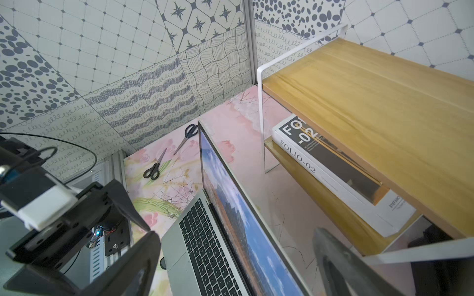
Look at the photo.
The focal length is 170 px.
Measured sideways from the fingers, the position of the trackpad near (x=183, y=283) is 12 cm left.
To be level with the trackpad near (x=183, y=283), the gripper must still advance 15 cm.
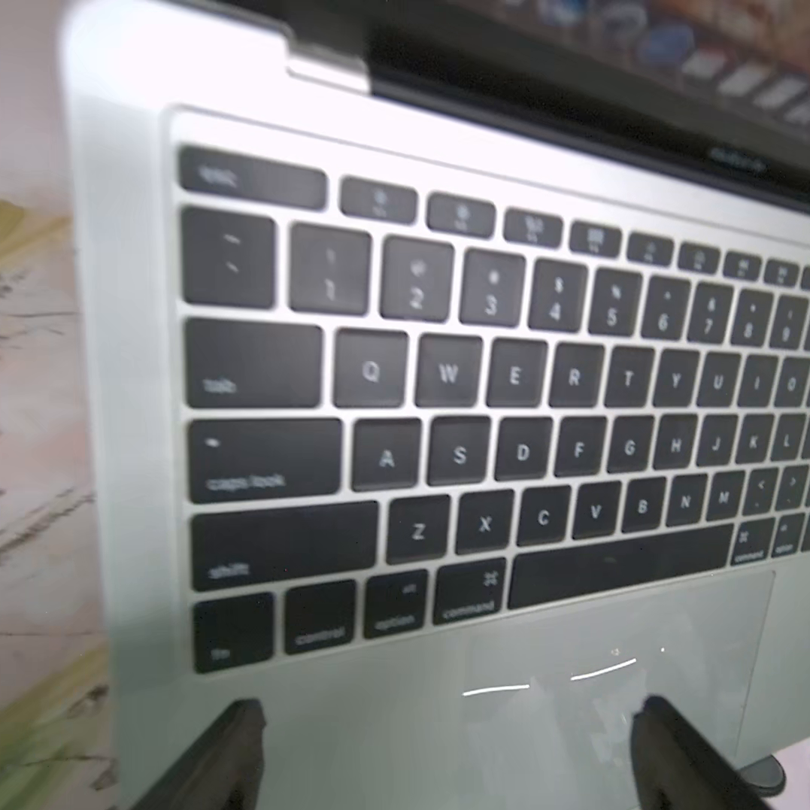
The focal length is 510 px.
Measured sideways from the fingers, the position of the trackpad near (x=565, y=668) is 4 cm right.
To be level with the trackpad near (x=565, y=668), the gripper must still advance 5 cm.
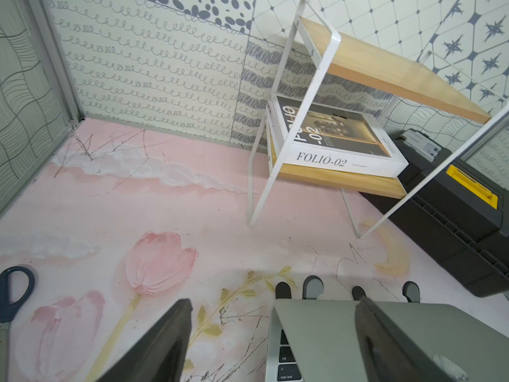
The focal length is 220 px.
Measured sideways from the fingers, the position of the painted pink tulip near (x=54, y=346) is 28 cm left.
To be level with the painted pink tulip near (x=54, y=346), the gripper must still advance 10 cm.
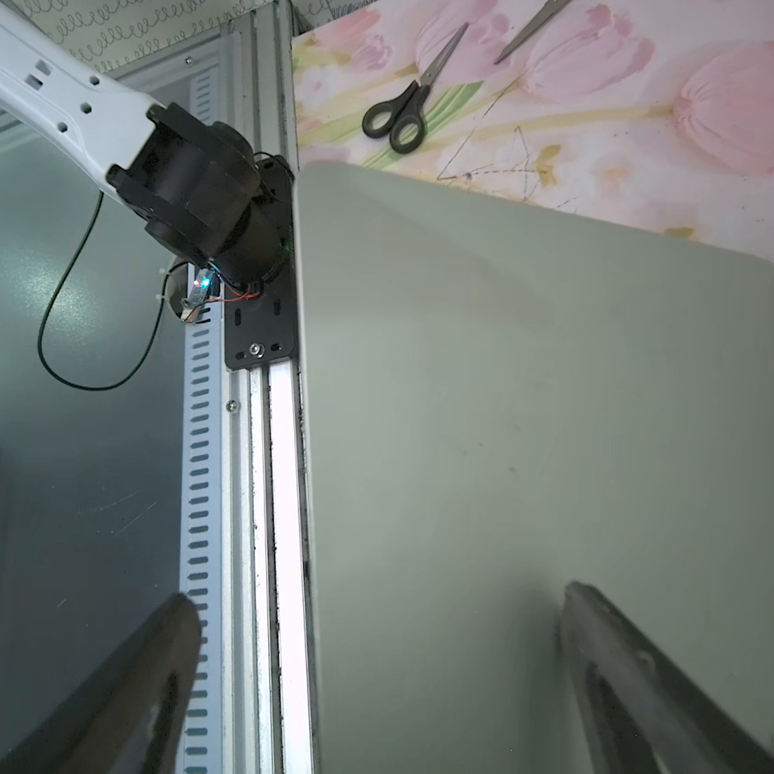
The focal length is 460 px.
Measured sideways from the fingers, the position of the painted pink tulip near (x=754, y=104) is 28 cm right.
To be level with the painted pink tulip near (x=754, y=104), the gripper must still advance 32 cm.
